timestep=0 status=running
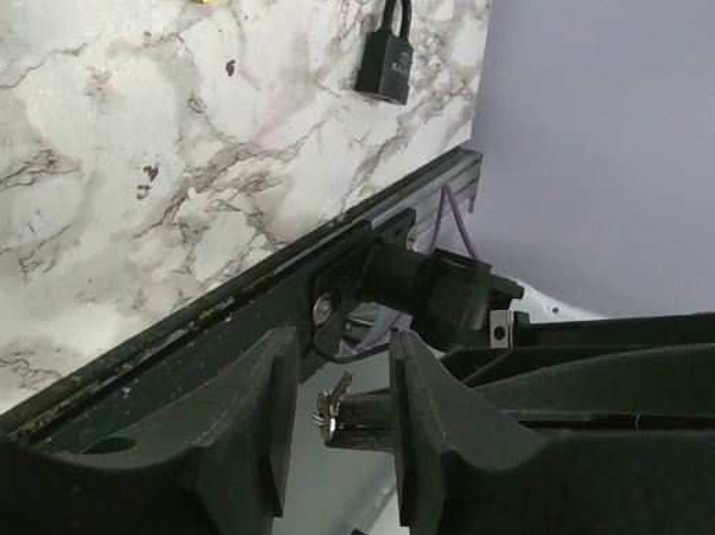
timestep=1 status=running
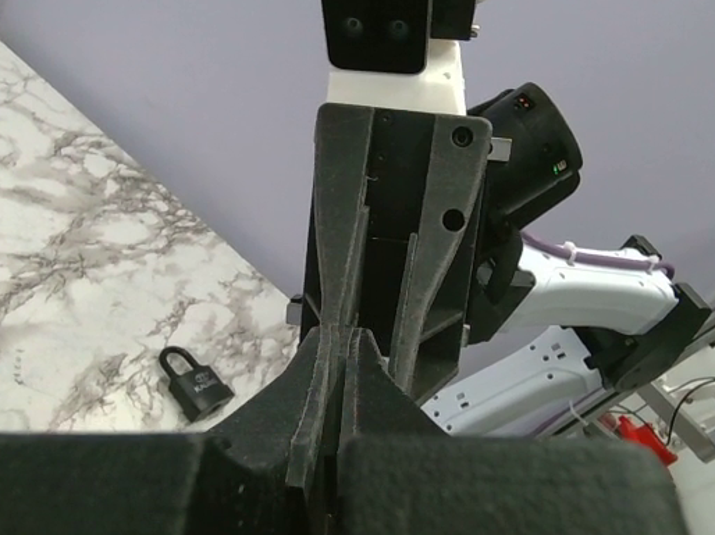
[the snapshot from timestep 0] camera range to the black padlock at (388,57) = 43.2 centimeters
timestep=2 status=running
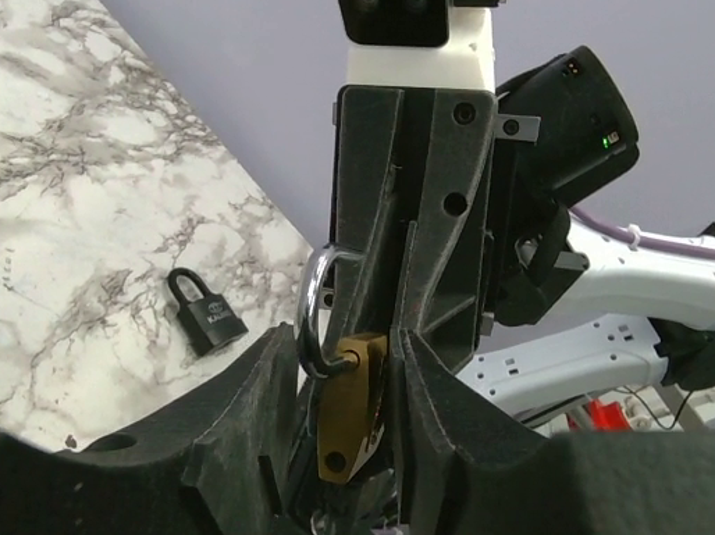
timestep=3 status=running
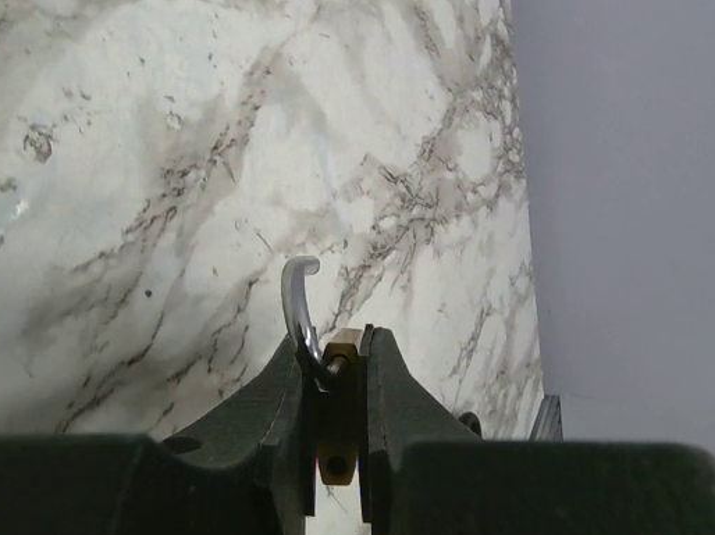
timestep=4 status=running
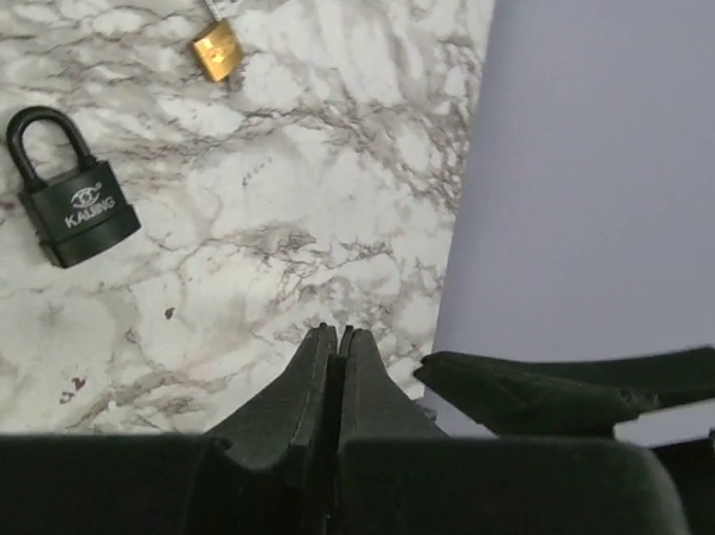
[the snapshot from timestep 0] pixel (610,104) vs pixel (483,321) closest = Pixel (483,321)
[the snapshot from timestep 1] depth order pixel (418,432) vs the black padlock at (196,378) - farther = The black padlock at (196,378)
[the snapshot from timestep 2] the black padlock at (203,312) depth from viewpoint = 50.5 centimeters
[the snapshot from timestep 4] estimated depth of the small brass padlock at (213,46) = 39.3 centimeters
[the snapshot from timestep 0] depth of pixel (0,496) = 3.8 centimeters
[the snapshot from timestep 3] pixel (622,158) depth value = 51.4 centimeters
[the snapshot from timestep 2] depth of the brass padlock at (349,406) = 13.9 centimeters
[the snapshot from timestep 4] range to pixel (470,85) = 74.4 centimeters
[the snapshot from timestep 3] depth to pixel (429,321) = 33.2 centimeters
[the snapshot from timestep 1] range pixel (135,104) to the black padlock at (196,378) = 46.6 centimeters
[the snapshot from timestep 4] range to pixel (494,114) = 77.8 centimeters
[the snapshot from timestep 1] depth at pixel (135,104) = 82.8 centimeters
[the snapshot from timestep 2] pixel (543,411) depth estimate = 53.2 centimeters
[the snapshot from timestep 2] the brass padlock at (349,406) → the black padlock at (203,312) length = 39.2 centimeters
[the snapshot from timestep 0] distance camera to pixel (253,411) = 10.2 centimeters
